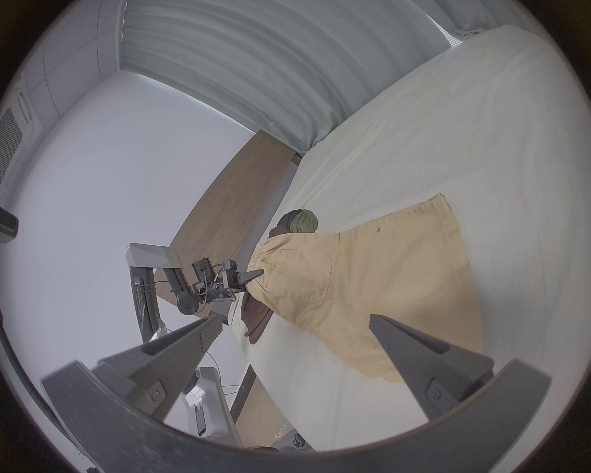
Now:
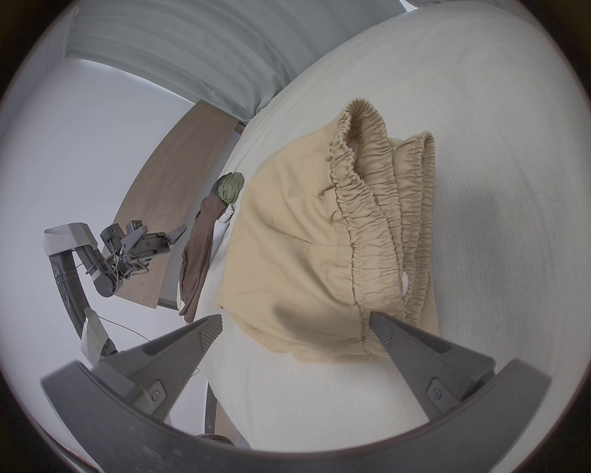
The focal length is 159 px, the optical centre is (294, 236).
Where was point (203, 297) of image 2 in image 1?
[273, 324]
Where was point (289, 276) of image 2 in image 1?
hidden
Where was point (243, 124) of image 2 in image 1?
[299, 155]
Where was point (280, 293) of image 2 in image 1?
hidden
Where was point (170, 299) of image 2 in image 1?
[221, 313]
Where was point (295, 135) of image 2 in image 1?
[377, 193]
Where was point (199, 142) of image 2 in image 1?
[260, 170]
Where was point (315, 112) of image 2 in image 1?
[395, 173]
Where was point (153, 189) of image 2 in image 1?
[217, 211]
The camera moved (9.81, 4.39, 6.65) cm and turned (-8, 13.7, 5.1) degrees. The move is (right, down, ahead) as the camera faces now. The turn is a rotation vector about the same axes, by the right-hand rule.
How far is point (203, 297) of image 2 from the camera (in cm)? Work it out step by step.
In image 1: (273, 324)
Lens distortion: too large to triangulate
Depth ≈ 37.5 cm
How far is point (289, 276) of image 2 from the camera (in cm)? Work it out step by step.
In image 1: hidden, so can't triangulate
Depth ≈ 11.5 cm
